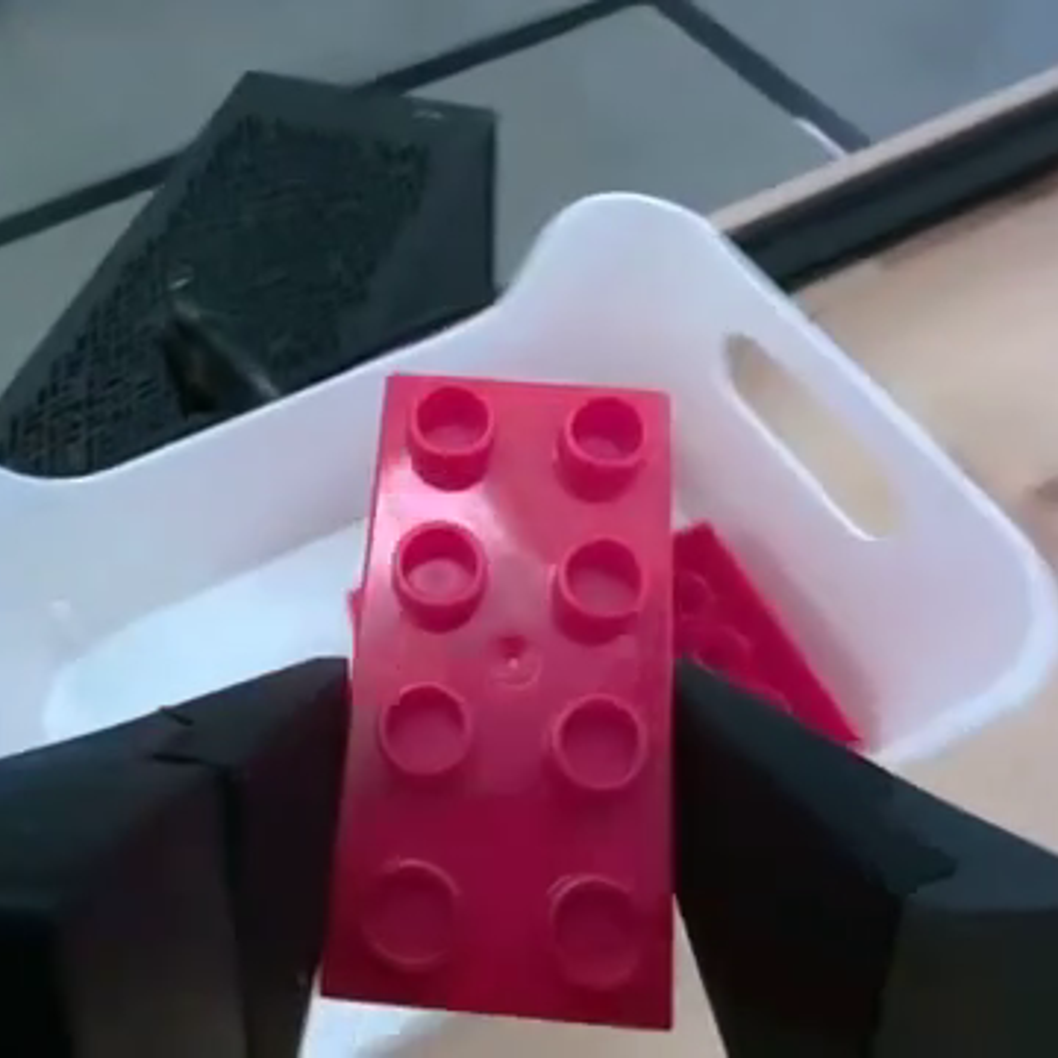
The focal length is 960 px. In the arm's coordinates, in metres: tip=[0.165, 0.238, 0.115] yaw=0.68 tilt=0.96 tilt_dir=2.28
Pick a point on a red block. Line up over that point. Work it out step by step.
Red block: pixel (512, 706)
Where the gripper would land: (497, 704)
Error right in the image: about 0.001 m
Error up in the image: about -0.007 m
Image right, in the arm's axes = (cos(yaw), sin(yaw)) = (cos(0.68), sin(0.68)) = (0.778, 0.629)
Image up, in the arm's axes = (-sin(yaw), cos(yaw)) = (-0.629, 0.778)
Move = error right * image right + error up * image up = 0.001 * (0.778, 0.629) + (-0.007) * (-0.629, 0.778) = (0.005, -0.005) m
Target = tip + move = (0.165, 0.238) + (0.005, -0.005) = (0.170, 0.233) m
Distance to move = sqrt(0.005^2 + (-0.005)^2) = 0.007 m
Lined up to begin with (within 0.02 m)? 0.007 < 0.02, so yes
